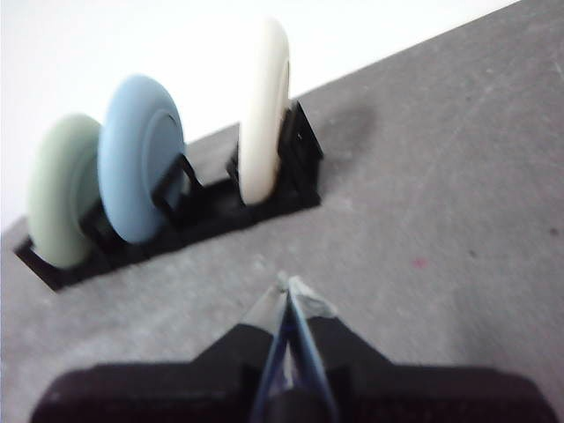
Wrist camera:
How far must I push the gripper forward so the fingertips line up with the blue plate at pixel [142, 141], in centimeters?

29.5 cm

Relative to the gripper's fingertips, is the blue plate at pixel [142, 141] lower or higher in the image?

higher

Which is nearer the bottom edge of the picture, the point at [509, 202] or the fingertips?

the fingertips

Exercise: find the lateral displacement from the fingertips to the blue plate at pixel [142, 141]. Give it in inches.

5.9 in to the left

